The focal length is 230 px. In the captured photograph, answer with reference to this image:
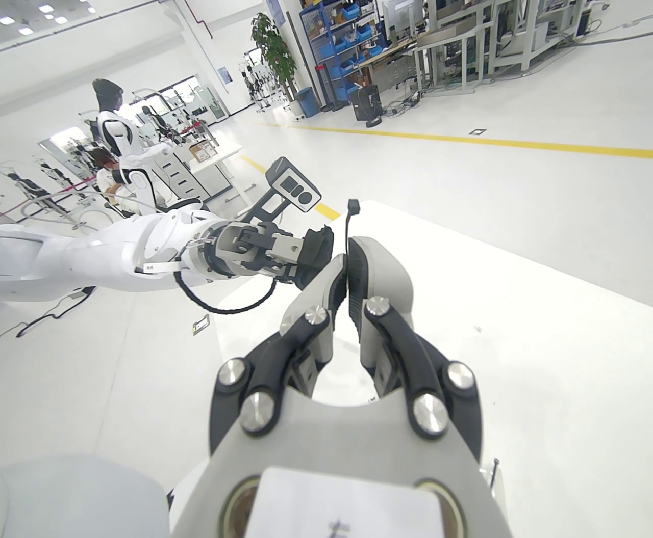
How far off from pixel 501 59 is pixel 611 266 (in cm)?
318.5

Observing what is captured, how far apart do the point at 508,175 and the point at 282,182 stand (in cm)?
192.3

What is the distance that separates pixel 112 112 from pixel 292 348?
3.133 meters

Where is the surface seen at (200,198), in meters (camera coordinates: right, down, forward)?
(-2.116, -0.776, 3.296)

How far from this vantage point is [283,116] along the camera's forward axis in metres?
5.276

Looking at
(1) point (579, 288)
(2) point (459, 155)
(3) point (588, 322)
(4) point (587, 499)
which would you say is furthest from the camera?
(2) point (459, 155)

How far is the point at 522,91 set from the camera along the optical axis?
8.150ft

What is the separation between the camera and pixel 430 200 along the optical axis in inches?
68.34

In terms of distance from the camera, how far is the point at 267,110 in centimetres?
566.2

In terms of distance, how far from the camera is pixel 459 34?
2780 mm

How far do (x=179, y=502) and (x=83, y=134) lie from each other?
625.3 centimetres

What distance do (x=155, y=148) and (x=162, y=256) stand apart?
264.8 centimetres

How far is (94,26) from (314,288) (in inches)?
302.48

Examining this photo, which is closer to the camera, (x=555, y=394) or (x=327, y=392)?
(x=555, y=394)

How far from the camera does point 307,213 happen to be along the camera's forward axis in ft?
7.208

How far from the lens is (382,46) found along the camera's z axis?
3.634m

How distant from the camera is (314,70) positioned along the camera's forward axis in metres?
4.180

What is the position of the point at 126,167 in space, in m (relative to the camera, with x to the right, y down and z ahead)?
(-2.120, -0.816, 2.198)

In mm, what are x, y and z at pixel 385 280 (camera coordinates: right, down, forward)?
(17, 13, 99)

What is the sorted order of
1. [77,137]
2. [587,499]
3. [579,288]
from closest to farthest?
1. [587,499]
2. [579,288]
3. [77,137]

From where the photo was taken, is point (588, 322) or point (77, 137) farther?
point (77, 137)

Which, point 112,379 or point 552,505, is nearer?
point 552,505

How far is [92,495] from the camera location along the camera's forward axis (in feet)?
0.837
